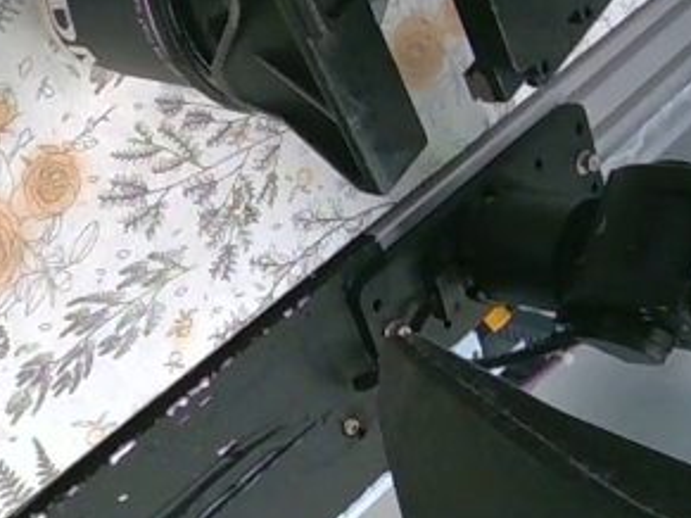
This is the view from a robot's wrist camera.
* **range to the spot at pixel column 571, row 357:** 674 mm.
* **the spot at pixel column 442, row 224 z-depth:** 566 mm.
* **distance from camera to the spot at pixel column 625, row 17:** 669 mm.
* **the spot at pixel column 535, row 196 z distance from camera:** 566 mm.
* **straight-line distance the spot at pixel column 535, row 196 to the spot at pixel column 241, row 471:** 210 mm.
* **depth to the spot at pixel column 333, row 343:** 532 mm.
* **the spot at pixel column 571, row 357 ↔ the spot at pixel column 625, row 17 distance:** 209 mm.
